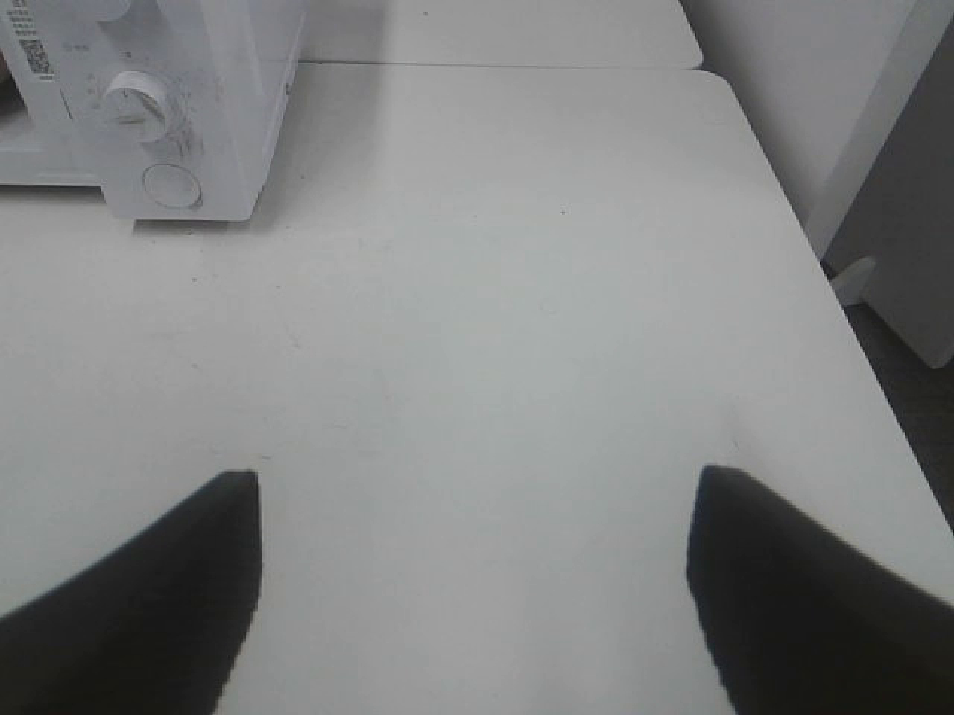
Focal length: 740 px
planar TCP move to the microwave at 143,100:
left by 18.1 cm, up by 4.2 cm
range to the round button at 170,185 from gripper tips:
43.6 cm
